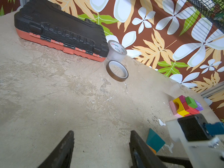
| Tool tip up/down in camera frame to the toolbox seen at (61,30) | up |
| L/R offset from the fingertips to the green cube seen at (190,102) | right by 13 in |
| the toolbox seen at (61,30) side relative to gripper (left/right) | left |
| remaining TCP advance to the purple cube seen at (199,106) | 8 in |
| the purple cube seen at (199,106) L/R of the gripper | right |
| fingers to the green cube seen at (190,102) forward along the gripper's axis | 8 in |
